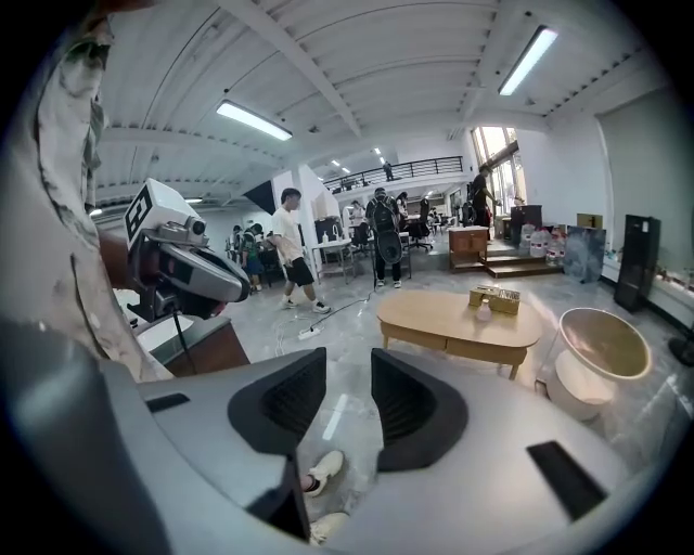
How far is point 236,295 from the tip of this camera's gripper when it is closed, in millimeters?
126

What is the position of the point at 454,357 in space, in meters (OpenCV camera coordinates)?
(0.835, 0.671, 1.083)

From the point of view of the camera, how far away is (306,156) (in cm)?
308.9

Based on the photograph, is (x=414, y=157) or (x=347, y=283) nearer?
(x=347, y=283)

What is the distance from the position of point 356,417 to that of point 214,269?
1110mm

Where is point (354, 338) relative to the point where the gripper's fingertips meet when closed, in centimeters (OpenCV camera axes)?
(5.4, 60.7, 145.8)

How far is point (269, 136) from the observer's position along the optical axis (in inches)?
90.55

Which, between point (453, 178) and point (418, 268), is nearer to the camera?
point (418, 268)

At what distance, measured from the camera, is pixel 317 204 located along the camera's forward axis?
4850 mm

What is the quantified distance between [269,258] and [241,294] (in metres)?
4.491

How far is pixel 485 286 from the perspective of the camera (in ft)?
2.957

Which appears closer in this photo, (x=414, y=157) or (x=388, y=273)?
(x=388, y=273)

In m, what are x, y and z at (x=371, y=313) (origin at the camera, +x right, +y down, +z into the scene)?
(0.273, 0.511, 1.980)

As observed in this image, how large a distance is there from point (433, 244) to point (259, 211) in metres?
6.725

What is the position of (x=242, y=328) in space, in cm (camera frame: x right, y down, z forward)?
(-152.2, 80.6, 203.0)

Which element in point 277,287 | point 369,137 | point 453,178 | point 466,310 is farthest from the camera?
point 453,178

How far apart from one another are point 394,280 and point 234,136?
3.745 metres

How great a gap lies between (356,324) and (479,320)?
127.6 centimetres

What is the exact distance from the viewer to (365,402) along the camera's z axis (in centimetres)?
89.1

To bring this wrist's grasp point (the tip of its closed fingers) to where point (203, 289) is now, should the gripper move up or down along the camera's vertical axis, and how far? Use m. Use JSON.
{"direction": "up", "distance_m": 0.034}

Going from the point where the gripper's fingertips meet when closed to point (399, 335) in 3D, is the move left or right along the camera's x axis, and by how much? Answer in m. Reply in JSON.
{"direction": "right", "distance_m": 0.318}

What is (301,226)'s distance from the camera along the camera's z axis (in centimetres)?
358.3

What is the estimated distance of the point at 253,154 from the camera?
261.5cm

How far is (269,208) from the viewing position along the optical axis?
501.6cm

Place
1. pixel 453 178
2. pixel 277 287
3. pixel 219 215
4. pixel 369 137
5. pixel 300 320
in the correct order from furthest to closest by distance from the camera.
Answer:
1. pixel 453 178
2. pixel 219 215
3. pixel 277 287
4. pixel 369 137
5. pixel 300 320

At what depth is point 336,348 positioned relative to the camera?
1.463m

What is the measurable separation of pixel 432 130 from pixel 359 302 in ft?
11.021
